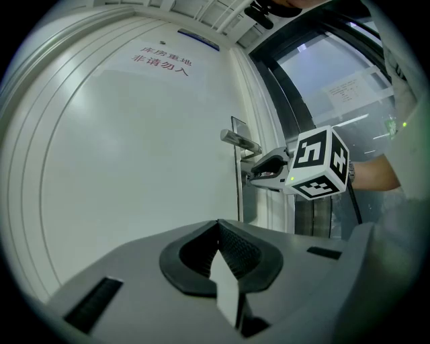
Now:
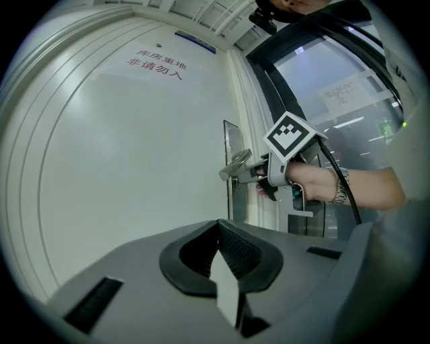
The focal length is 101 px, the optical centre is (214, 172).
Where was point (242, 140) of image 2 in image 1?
[250, 137]
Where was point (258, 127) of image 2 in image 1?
[265, 124]
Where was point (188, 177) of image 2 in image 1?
[197, 174]
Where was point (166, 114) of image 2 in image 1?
[173, 110]
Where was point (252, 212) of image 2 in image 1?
[262, 210]
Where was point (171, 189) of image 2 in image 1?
[180, 187]
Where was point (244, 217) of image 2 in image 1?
[254, 215]
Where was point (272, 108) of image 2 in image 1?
[277, 105]
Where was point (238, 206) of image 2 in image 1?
[247, 204]
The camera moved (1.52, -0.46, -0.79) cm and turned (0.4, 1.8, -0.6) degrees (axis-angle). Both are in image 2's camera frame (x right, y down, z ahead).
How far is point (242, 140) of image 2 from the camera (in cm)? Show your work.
Match in image 1: (250, 137)
Lens distortion: small
With the camera's turn undone = (250, 137) rotated by (-0.4, -1.8, 0.6) degrees = (247, 139)
Parallax in x = 247 - 242 = 5 px, too small to triangulate
Depth ≈ 34.9 cm
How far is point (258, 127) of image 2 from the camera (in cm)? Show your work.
Match in image 1: (265, 124)
Lens distortion: too large to triangulate
Depth ≈ 36.7 cm
